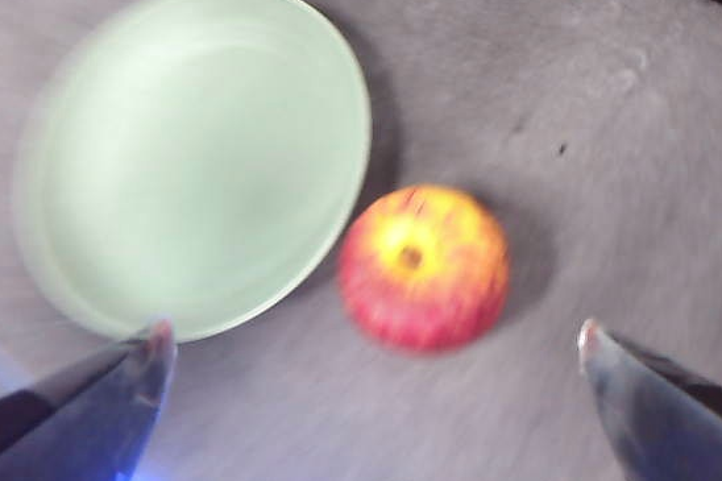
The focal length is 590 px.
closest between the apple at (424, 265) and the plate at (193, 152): apple
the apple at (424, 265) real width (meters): 0.069
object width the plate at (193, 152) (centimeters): 22.5
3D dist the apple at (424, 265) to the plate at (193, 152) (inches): 7.0
